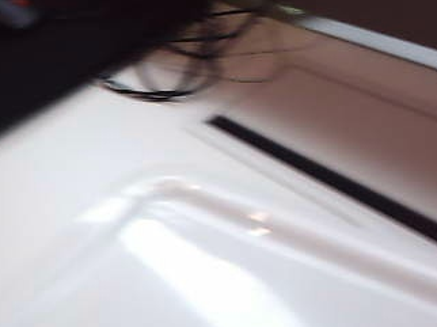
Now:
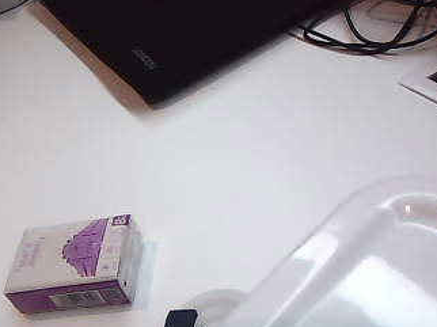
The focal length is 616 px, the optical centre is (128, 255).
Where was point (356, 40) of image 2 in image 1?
[147, 88]
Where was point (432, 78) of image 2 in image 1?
[209, 122]
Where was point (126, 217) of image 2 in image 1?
out of view
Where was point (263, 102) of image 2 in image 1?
[71, 144]
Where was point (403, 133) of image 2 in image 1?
[185, 169]
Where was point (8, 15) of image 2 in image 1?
out of view
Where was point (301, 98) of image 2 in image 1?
[103, 140]
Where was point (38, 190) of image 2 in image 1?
out of view
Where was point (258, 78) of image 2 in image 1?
[66, 122]
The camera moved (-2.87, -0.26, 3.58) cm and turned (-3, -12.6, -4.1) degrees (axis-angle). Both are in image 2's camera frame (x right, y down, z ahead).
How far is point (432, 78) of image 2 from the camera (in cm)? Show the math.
Match in image 1: (209, 122)
Lens distortion: small
Corrected for the turn = (209, 122) rotated by (3, 12.6, 4.1) degrees = (367, 91)
Shift in x = 367 - 432 = -65 px
Pixels from centre = 367 - 128 = 239 px
Depth = (focal length * move right - pixels from centre * move ahead) / shift = (616 * (-2.87) - 239 * 3.58) / (-65) = (-1767.92 - 855.62) / (-65) = -2623.54 / (-65) = 40.4 cm
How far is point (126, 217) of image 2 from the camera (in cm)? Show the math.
Match in image 1: out of view, so can't triangulate
Depth by eye ~ 37.0 cm
